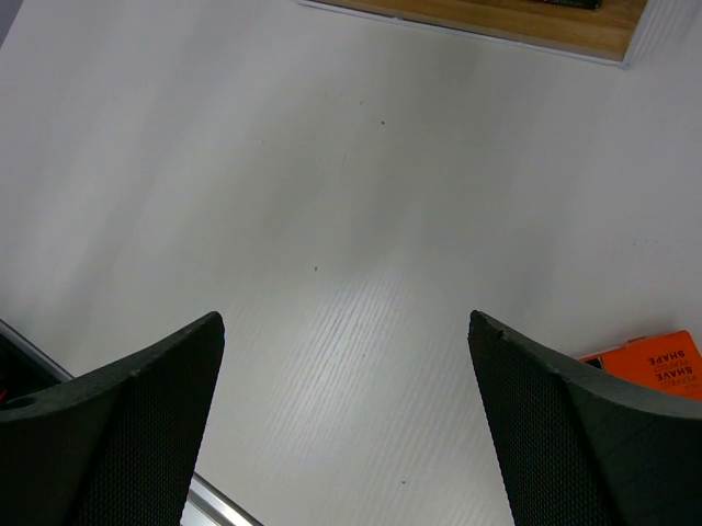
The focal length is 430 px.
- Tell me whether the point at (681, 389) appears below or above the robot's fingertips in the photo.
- Below
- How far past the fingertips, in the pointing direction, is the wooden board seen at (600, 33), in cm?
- 25 cm
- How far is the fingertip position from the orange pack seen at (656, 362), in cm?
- 22 cm
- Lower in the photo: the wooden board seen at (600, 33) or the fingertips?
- The fingertips
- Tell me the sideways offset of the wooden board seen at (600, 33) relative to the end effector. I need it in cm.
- Right 19 cm
